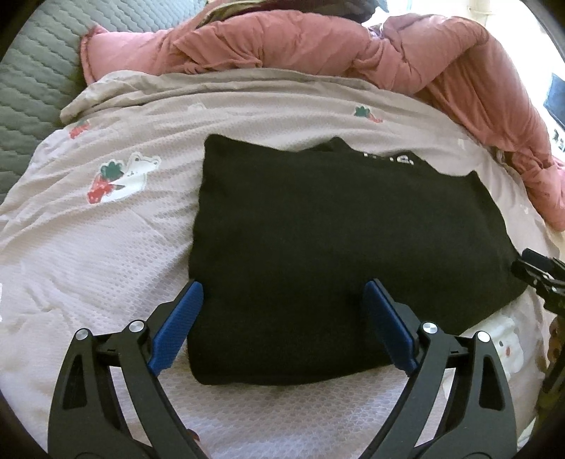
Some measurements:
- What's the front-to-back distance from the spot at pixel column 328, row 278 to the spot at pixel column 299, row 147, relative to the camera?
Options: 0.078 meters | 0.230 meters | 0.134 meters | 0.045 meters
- 0.134 meters
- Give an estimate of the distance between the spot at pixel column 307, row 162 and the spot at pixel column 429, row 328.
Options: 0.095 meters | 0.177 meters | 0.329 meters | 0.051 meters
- 0.177 meters
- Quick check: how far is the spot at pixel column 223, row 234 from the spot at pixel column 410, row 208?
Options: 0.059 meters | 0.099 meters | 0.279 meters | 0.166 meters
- 0.166 meters
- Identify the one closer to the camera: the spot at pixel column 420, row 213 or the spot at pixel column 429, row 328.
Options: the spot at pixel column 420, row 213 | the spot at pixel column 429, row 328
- the spot at pixel column 429, row 328
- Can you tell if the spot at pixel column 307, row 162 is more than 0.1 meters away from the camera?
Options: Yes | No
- Yes
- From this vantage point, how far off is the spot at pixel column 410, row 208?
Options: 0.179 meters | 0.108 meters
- 0.179 meters
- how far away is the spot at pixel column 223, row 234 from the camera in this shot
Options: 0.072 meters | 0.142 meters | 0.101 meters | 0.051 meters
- 0.142 meters
